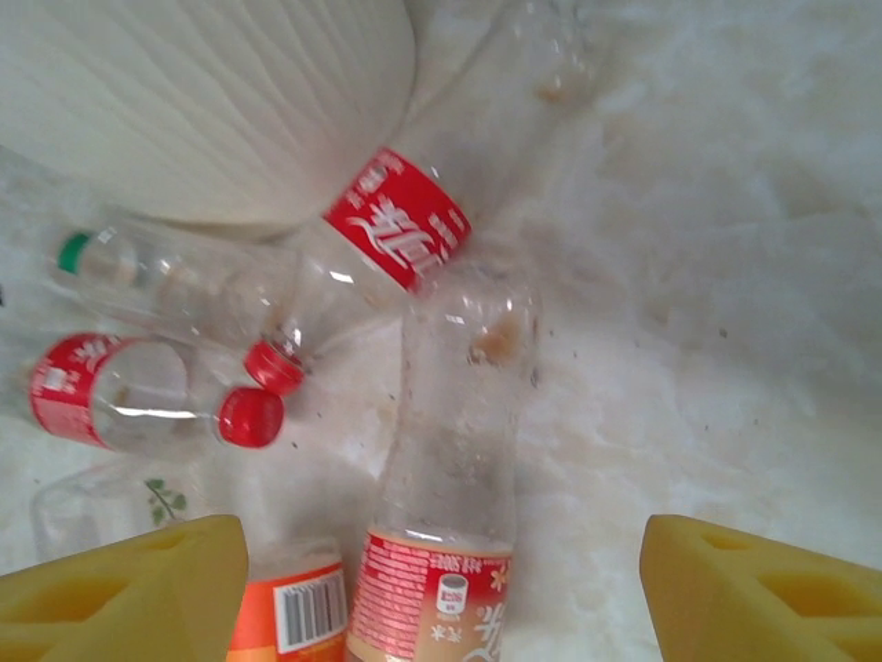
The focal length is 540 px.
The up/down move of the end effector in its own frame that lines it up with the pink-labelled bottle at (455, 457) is 4 inches down.
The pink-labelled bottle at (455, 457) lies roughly 7 inches from the fingertips.
